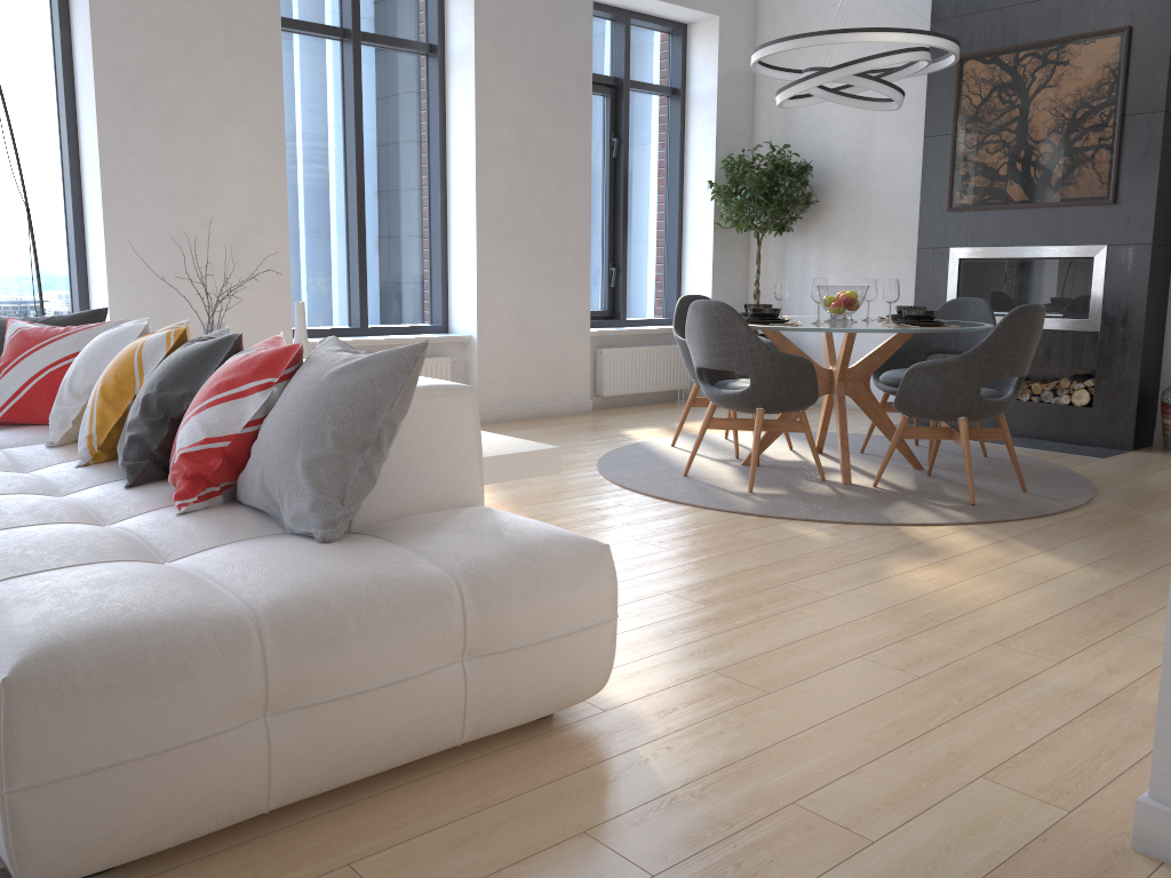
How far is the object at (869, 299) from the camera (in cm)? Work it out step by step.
Edge pixels: (872, 278), (866, 326)
Actual span ≈ 25.8 cm
Apparent span = √((872 − 866)² + (326 − 278)²) = 48 px
Focal length ≈ 1010 px
Distance from the camera = focal length × actual span / apparent span = 1010 × 25.8 / 48 = 542.9 cm
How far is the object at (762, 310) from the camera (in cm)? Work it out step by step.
Edge pixels: (744, 311), (780, 311)
Actual span ≈ 20.2 cm
Apparent span = 780 − 744 = 36 px
Distance from the camera = focal length × actual span / apparent span = 1010 × 20.2 / 36 = 566.7 cm
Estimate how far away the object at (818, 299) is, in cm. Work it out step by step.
Edge pixels: (819, 277), (817, 325)
Actual span ≈ 23.5 cm
Apparent span = √((819 − 817)² + (325 − 277)²) = 48 px
Distance from the camera = focal length × actual span / apparent span = 1010 × 23.5 / 48 = 494.5 cm
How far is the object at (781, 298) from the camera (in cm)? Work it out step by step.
Edge pixels: (785, 278), (780, 315)
Actual span ≈ 20.2 cm
Apparent span = √((785 − 780)² + (315 − 278)²) = 37 px
Distance from the camera = focal length × actual span / apparent span = 1010 × 20.2 / 37 = 551.4 cm
